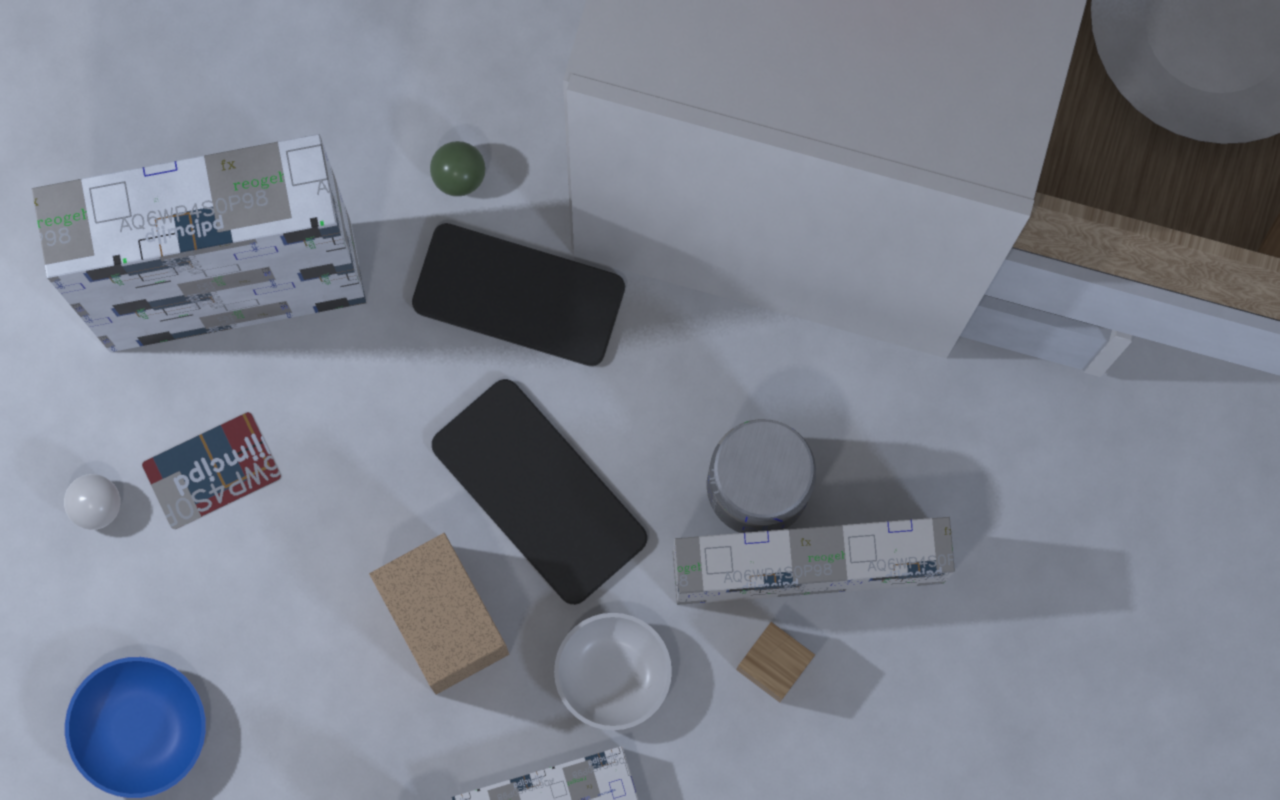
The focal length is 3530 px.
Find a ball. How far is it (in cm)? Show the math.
Location: (92, 501)
Opposite edges: (64, 502), (119, 502)
Span in the image = 119 - 64 = 55 px
Physical span ≈ 3.8 cm
Distance from the camera = focal length · physical span / span in the image = 3530 · 3.8 / 55 = 243.9 cm
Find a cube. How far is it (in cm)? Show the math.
Location: (775, 662)
Opposite edges: (757, 685), (792, 638)
Span in the image = √((792 - 757)² + (685 - 638)²) = 59 px
Physical span ≈ 4.1 cm
Distance from the camera = focal length · physical span / span in the image = 3530 · 4.1 / 59 = 245.3 cm
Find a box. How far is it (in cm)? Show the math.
Location: (813, 560)
Opposite edges: (674, 571), (952, 549)
Span in the image = √((952 - 674)² + (571 - 549)²) = 279 px
Physical span ≈ 19.1 cm
Distance from the camera = focal length · physical span / span in the image = 3530 · 19.1 / 279 = 241.7 cm
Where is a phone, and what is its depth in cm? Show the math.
Location: (539, 491)
Opposite edges: (466, 408), (612, 574)
Span in the image = √((612 - 466)² + (574 - 408)²) = 221 px
Physical span ≈ 15.7 cm
Distance from the camera = focal length · physical span / span in the image = 3530 · 15.7 / 221 = 250.8 cm
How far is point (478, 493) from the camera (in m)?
2.504
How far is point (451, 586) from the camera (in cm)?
241.6
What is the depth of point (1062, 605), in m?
2.504
